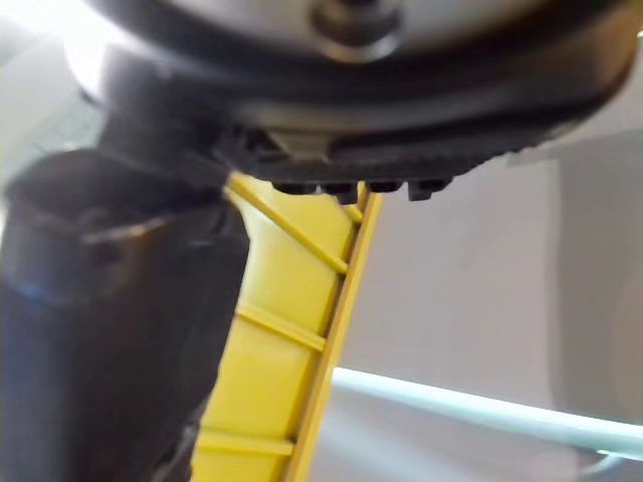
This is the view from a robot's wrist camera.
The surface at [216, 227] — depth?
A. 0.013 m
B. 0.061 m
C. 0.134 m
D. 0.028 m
B.
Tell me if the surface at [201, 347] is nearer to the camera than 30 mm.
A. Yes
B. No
B.
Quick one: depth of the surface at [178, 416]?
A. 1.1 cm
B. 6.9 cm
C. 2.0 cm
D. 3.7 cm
B.
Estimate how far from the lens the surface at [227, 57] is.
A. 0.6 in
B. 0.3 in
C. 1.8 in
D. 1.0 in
C.
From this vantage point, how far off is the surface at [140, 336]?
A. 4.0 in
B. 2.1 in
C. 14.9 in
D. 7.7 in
B.
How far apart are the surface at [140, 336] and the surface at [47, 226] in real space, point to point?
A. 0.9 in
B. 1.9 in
A.
